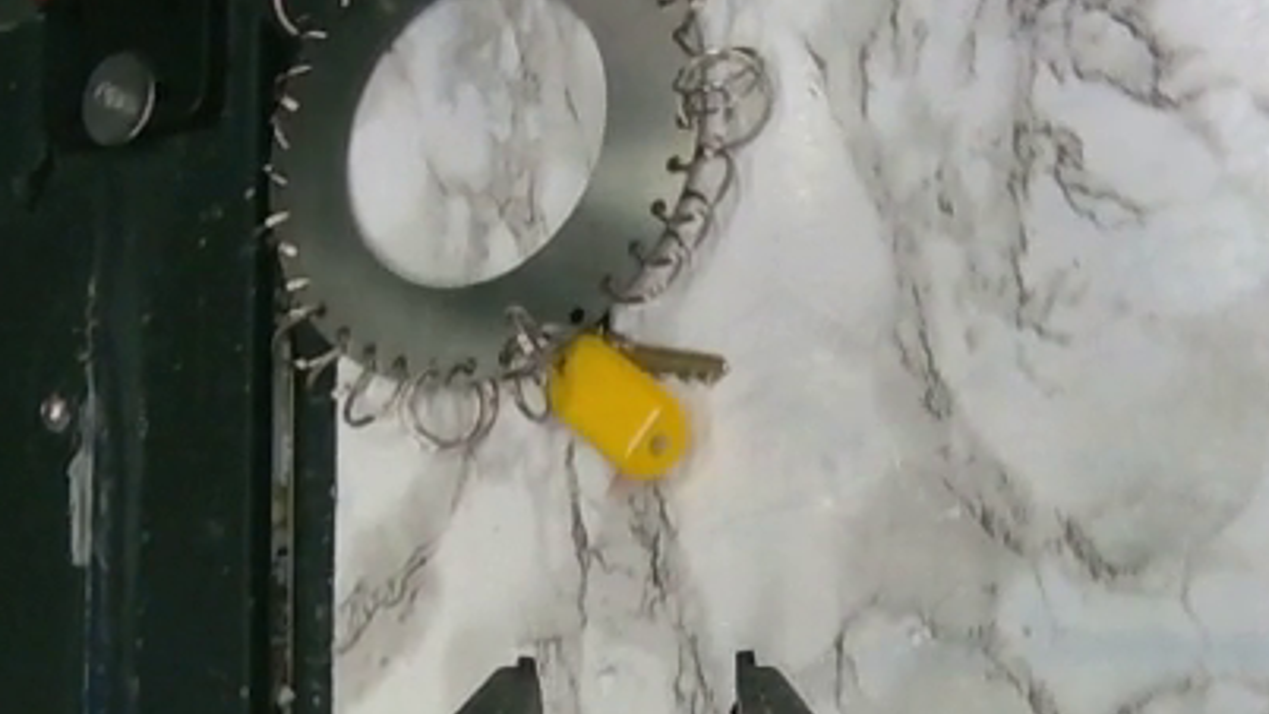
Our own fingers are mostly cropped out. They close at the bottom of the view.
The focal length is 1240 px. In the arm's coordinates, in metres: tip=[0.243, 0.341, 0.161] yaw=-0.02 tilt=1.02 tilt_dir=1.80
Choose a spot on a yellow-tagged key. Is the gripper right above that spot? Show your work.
Yellow-tagged key: pixel (610, 399)
Spot straight below the gripper: (900, 677)
Error right in the image ≈ -0.068 m
Error up in the image ≈ 0.069 m
Image right, in the arm's axes = (cos(yaw), sin(yaw)) = (cos(-0.02), sin(-0.02)) = (1.000, -0.020)
Image up, in the arm's axes = (-sin(yaw), cos(yaw)) = (0.020, 1.000)
Move = error right × image right + error up × image up = -0.068 × (1.000, -0.020) + 0.069 × (0.020, 1.000) = (-0.067, 0.070) m
Goal = tip + move = (0.243, 0.341) + (-0.067, 0.070) = (0.176, 0.411) m
Distance to move = √((-0.067)² + 0.070²) = 0.097 m
Lined up (within 0.02 m)? 0.097 ≥ 0.02, so no
